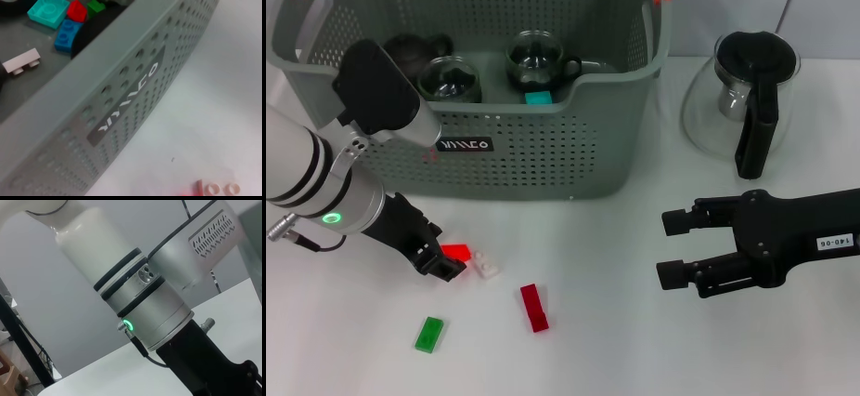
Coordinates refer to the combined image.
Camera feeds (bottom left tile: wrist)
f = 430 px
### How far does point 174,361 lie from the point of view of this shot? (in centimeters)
39.7 centimeters

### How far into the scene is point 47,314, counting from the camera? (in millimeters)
885 millimeters

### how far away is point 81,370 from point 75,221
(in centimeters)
43.9 centimeters

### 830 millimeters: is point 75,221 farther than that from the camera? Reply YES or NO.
NO

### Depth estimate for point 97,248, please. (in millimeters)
394 millimeters

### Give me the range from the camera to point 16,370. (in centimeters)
264.4 centimeters

